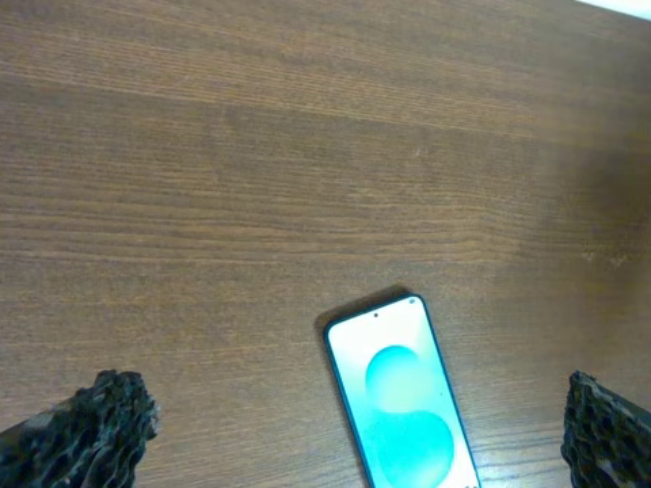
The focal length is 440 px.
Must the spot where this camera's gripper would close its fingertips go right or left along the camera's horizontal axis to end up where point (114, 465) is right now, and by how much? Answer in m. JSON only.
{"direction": "left", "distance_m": 0.048}

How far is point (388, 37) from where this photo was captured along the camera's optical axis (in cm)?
33.9

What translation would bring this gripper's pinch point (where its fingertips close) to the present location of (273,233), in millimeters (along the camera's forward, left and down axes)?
(200, 41, -41)

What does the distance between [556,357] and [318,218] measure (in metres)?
0.227

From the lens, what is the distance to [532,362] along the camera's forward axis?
1.105ft

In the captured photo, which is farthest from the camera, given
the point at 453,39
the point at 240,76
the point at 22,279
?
the point at 453,39

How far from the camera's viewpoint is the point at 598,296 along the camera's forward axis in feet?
1.195

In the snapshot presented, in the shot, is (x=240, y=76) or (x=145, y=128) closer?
(x=145, y=128)

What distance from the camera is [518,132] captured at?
14.26 inches

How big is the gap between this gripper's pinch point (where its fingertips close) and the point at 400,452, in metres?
0.225

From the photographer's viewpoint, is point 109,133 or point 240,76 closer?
point 109,133

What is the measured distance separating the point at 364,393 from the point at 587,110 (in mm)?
329

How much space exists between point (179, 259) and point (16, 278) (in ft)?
0.273

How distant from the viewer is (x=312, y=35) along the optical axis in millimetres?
322

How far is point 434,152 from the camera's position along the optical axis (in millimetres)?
337

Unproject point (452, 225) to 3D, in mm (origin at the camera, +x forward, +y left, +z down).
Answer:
(333, -98, -14)

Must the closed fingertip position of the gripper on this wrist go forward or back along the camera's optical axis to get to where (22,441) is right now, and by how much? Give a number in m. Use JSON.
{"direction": "back", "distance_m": 0.026}

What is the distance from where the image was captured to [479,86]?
0.357 meters

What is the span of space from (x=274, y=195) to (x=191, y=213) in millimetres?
53

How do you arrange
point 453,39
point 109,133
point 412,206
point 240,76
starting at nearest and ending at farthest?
point 109,133 < point 240,76 < point 412,206 < point 453,39

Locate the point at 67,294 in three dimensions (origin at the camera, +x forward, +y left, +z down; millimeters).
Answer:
(260, 144, 29)

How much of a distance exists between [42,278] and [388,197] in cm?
21.9

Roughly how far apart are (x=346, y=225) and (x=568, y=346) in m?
0.215

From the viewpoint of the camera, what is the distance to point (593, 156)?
0.383 m

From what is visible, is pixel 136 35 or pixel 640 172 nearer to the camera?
pixel 136 35

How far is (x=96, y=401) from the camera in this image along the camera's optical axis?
83mm

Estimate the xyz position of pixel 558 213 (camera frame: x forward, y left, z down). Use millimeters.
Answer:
(363, -201, -26)
